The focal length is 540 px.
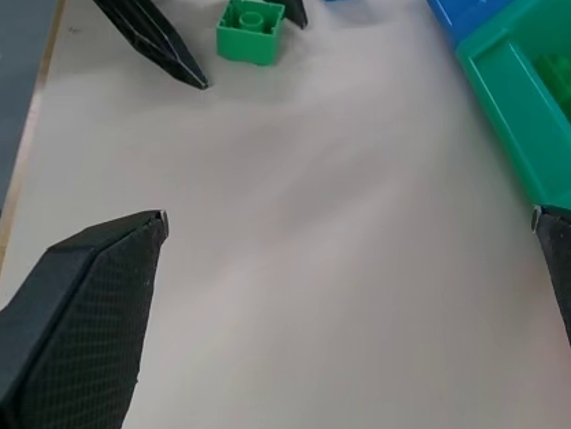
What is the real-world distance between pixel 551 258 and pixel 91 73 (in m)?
0.251

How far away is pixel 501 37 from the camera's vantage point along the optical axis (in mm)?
244

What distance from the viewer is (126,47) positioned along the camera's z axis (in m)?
0.294

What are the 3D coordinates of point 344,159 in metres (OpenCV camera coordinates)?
(0.029, -0.027, 0.262)

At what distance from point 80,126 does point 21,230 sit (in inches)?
2.34

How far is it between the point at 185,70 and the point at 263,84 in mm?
42

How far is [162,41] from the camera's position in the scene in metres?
0.267

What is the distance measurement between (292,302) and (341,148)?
0.287 ft

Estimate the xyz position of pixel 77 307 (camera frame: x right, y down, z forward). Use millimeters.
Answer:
(-25, 11, 68)

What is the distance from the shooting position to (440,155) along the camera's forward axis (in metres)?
0.264

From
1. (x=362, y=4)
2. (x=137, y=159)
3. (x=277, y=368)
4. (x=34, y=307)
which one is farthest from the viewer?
(x=362, y=4)

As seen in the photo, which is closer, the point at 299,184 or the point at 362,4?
the point at 299,184

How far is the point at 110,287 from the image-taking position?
7.8cm

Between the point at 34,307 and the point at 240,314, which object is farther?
the point at 240,314

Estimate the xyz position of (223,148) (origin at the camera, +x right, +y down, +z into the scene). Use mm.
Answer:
(-29, -32, 262)

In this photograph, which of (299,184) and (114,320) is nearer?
(114,320)

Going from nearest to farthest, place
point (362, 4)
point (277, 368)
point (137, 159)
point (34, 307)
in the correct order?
point (34, 307) → point (277, 368) → point (137, 159) → point (362, 4)

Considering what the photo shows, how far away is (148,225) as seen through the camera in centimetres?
9.2

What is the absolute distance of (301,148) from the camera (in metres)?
0.265

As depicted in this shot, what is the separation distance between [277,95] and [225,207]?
0.076 m

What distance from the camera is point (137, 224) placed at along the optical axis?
0.090m

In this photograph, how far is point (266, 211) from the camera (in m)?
0.242

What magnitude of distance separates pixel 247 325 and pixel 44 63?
177 mm
